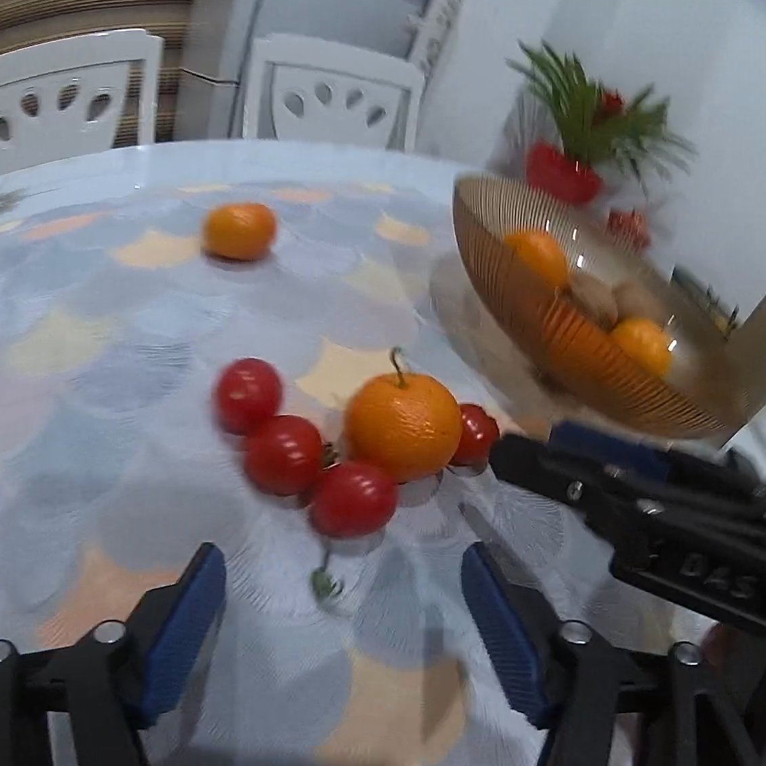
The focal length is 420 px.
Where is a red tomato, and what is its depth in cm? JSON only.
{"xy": [248, 386], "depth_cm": 14.6}
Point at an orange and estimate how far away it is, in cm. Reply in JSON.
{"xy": [233, 230], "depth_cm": 21.2}
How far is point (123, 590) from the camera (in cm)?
11.7
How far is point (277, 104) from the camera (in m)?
0.56
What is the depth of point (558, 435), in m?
0.17
